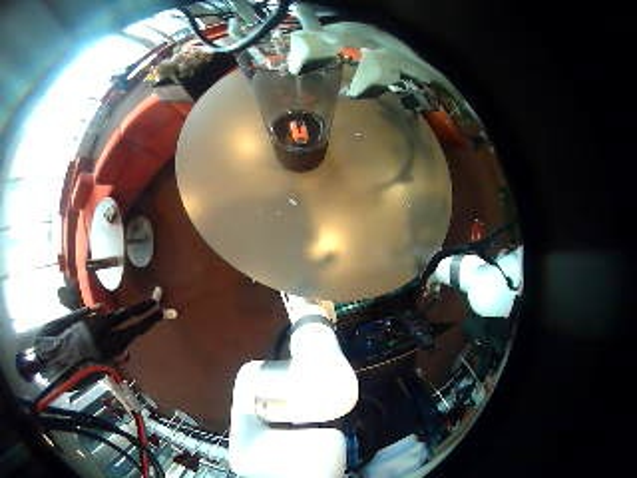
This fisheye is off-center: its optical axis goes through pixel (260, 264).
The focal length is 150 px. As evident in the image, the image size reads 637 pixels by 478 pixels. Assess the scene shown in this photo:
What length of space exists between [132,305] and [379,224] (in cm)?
181.4

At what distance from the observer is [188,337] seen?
4.869 feet

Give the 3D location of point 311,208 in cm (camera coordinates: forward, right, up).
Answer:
(31.5, 12.0, 13.1)

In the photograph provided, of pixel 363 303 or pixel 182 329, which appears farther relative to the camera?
pixel 182 329

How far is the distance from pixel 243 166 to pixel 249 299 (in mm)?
1062

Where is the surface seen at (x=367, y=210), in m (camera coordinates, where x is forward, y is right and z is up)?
(0.284, 0.251, 0.128)

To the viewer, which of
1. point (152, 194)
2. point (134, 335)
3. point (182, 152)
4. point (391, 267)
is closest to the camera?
point (391, 267)

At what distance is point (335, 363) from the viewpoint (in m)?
0.153

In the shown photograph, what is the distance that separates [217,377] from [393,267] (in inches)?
78.10

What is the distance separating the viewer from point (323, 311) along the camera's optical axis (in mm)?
324

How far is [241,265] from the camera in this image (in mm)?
376

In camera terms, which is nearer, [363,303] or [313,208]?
[313,208]

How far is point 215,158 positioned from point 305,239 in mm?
327

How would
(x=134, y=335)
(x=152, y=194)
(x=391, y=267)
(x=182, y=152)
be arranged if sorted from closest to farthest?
(x=391, y=267) < (x=182, y=152) < (x=134, y=335) < (x=152, y=194)

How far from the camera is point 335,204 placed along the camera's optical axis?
0.301 m

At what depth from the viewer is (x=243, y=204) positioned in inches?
13.77

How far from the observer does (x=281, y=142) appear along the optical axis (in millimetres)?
215

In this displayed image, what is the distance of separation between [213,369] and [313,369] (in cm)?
182.2

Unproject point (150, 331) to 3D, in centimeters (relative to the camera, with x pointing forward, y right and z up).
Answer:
(166.2, -149.0, -91.4)

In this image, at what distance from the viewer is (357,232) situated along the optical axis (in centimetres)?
29.8

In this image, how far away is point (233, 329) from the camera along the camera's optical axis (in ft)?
4.360

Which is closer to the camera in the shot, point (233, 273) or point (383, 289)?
point (383, 289)

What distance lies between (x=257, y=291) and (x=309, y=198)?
990 mm
